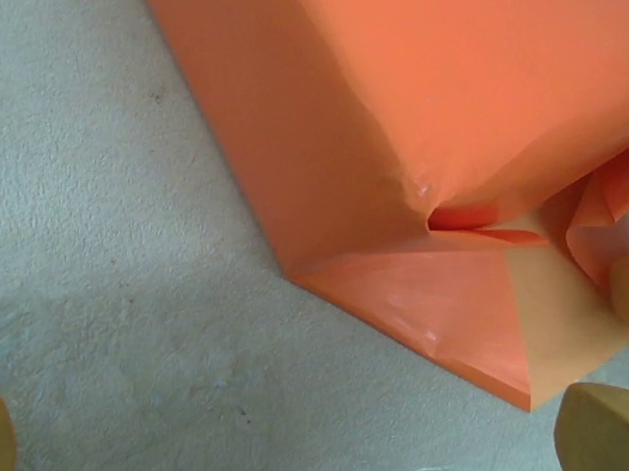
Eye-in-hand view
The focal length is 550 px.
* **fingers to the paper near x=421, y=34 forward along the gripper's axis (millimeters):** 31
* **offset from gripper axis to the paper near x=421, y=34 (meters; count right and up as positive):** [0.025, 0.058]
